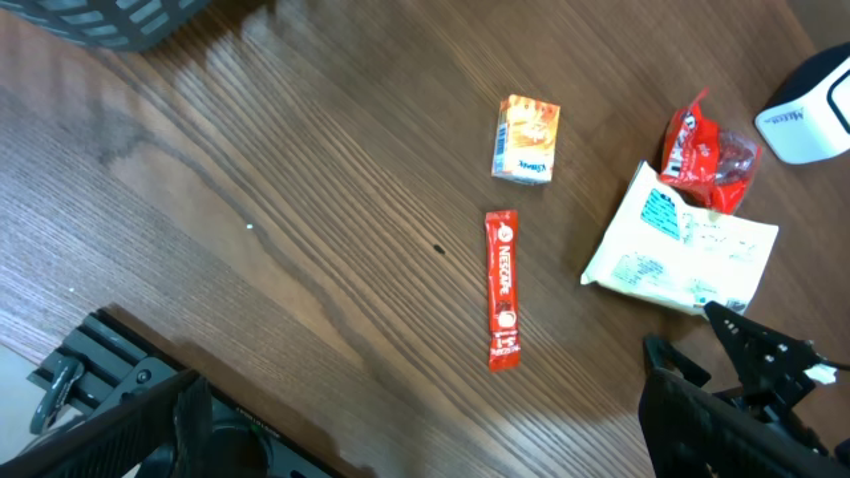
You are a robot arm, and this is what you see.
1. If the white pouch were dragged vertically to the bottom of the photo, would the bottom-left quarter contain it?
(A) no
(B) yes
(A)
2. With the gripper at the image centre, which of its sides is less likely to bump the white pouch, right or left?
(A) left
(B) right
(A)
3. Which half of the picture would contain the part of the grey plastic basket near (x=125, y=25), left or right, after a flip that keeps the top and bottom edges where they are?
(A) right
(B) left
(A)
